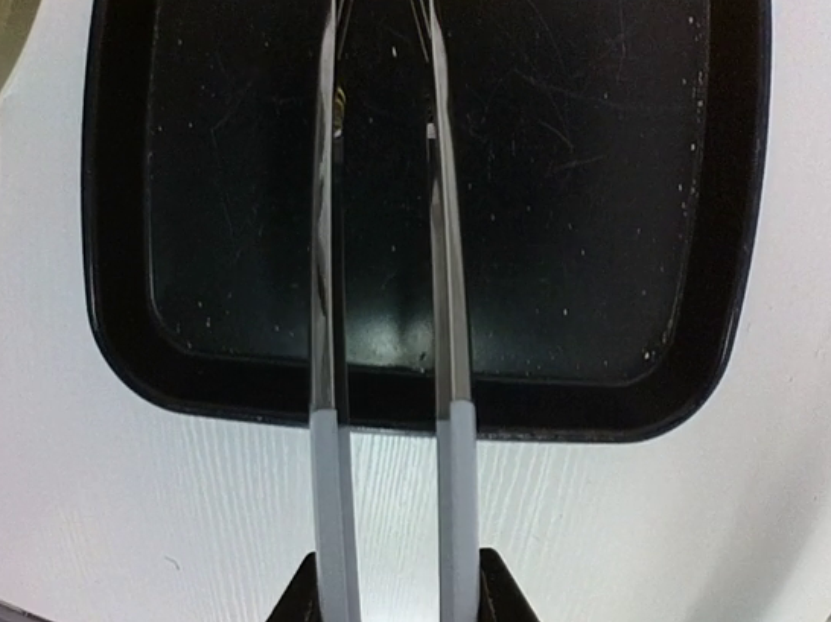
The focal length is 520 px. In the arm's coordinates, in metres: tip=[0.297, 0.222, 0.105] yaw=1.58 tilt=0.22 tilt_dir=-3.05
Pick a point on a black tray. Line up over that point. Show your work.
Black tray: pixel (611, 64)
Where the gripper would land: (407, 383)
Error right in the image ~ 0.076 m
Error up in the image ~ 0.118 m
Image right, in the arm's axes = (cos(yaw), sin(yaw)) = (cos(1.58), sin(1.58)) = (-0.009, 1.000)
Image up, in the arm's axes = (-sin(yaw), cos(yaw)) = (-1.000, -0.009)
Move = error right * image right + error up * image up = 0.076 * (-0.009, 1.000) + 0.118 * (-1.000, -0.009) = (-0.119, 0.075) m
Goal = tip + move = (0.297, 0.222) + (-0.119, 0.075) = (0.178, 0.297) m
Distance to move = sqrt((-0.119)**2 + 0.075**2) = 0.141 m
Lined up already (within 0.02 m)? 0.141 >= 0.02, so no
